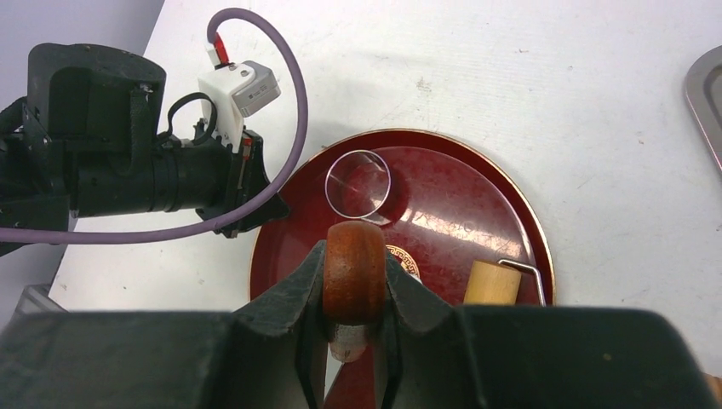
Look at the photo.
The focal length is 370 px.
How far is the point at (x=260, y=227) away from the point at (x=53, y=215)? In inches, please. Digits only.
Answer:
8.4
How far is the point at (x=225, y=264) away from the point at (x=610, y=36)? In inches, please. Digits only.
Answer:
18.8
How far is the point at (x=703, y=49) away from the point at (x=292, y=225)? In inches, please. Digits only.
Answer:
16.5
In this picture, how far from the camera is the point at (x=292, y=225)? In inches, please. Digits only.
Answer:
16.9
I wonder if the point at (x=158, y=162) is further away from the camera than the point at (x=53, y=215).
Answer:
yes
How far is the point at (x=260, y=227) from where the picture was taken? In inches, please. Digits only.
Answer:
16.9
